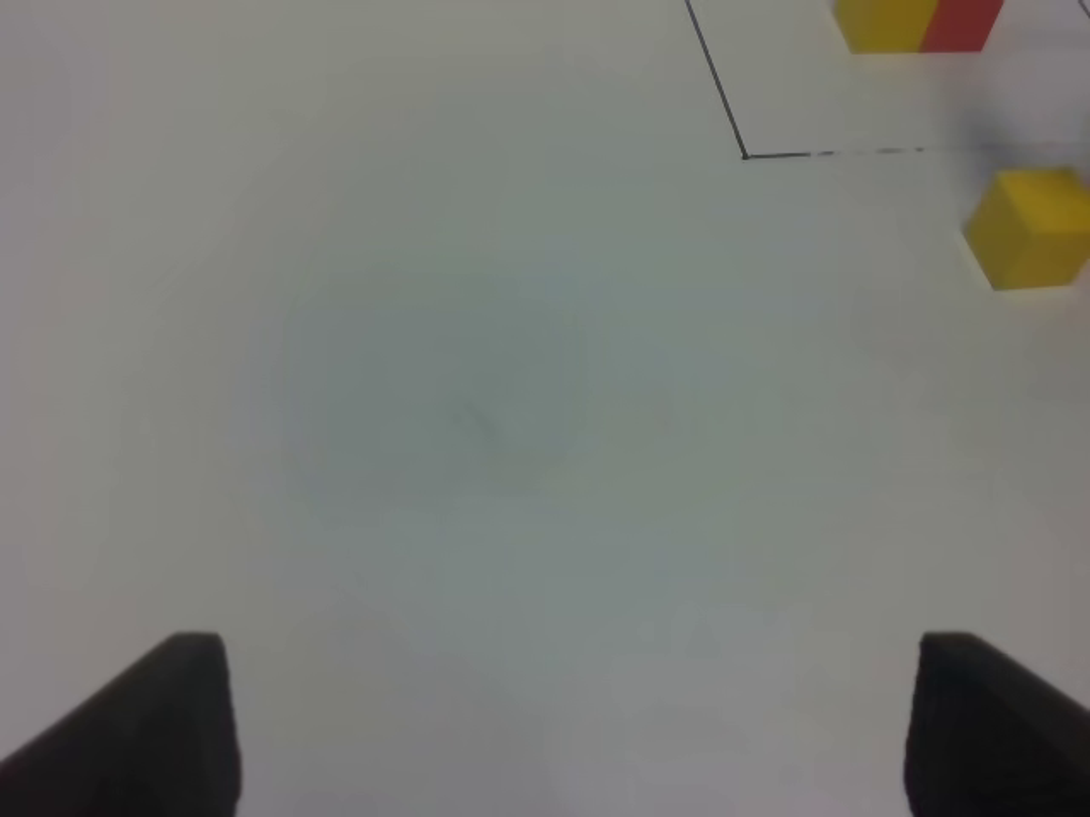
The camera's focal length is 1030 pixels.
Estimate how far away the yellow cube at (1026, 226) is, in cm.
46.7
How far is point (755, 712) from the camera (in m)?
0.370
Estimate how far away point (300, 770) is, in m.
0.354
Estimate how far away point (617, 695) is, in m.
0.372
